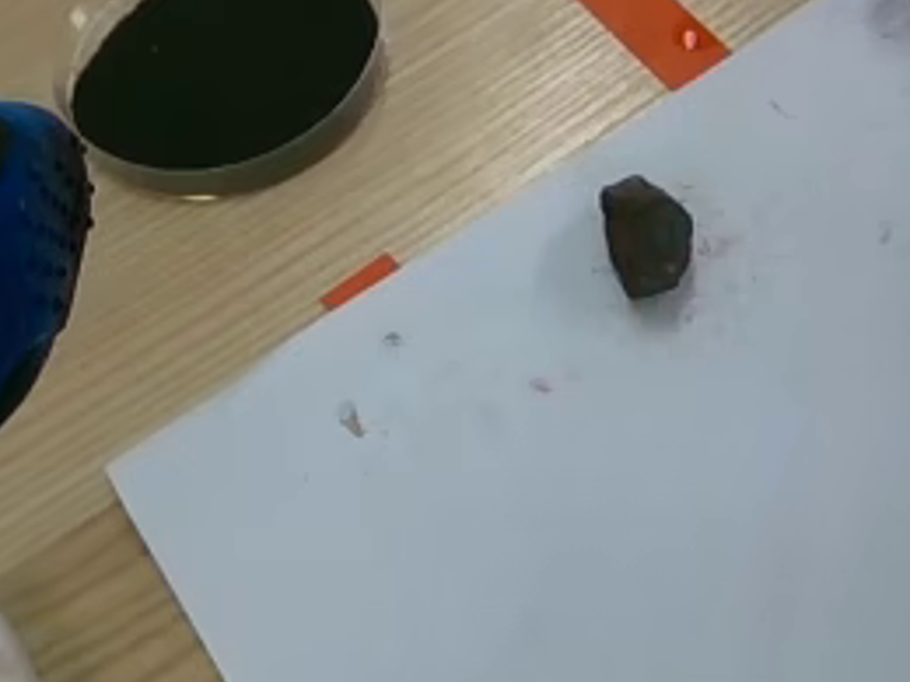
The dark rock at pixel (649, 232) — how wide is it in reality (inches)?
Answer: It measures about 0.7 inches.
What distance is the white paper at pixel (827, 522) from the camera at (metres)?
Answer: 0.285 metres.
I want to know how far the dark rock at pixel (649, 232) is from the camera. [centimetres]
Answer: Estimated at 30.8 centimetres.
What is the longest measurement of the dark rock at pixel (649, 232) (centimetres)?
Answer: 2.8 centimetres end to end.
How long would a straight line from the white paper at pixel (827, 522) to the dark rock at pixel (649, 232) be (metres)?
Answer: It comes to 0.072 metres.
